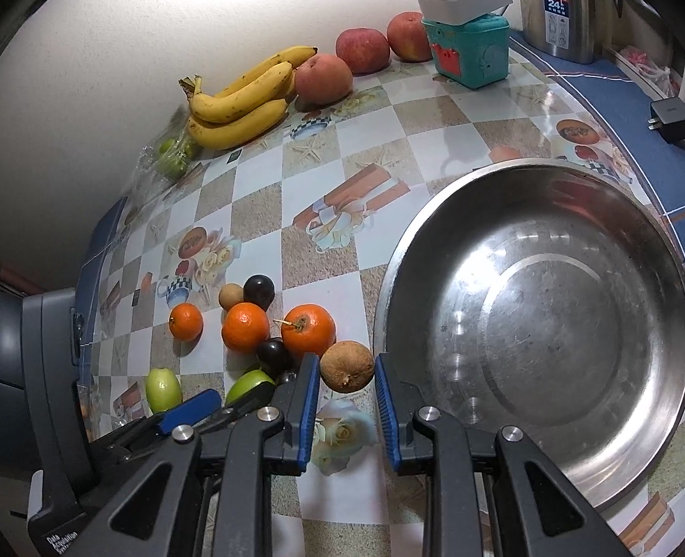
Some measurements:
Question: Do you think the spot at <503, 444> or the spot at <316, 94> is closer to the camera?
Answer: The spot at <503, 444> is in front.

Question: How far is it from the spot at <316, 94> over to the spot at <206, 359>?
Answer: ~31.7cm

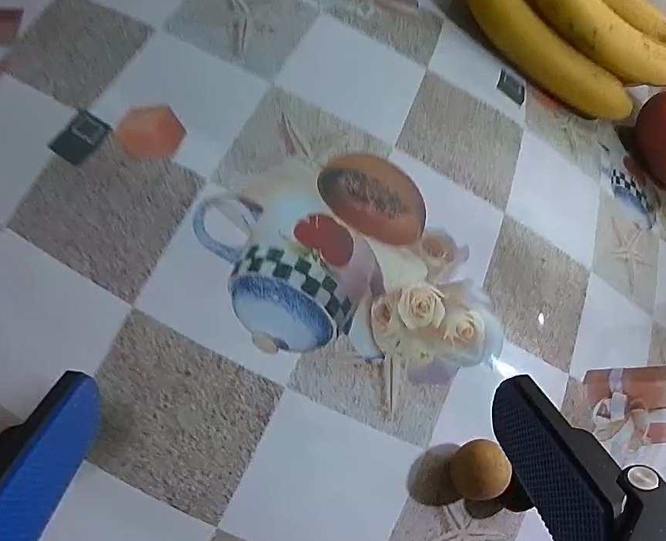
Question: Do you think the spot at <152, 459> or the spot at <177, 212> is closer to the camera?
Answer: The spot at <152, 459> is in front.

Question: How far is it from the spot at <350, 352> over to the spot at <197, 473>?
Answer: ~7.7cm

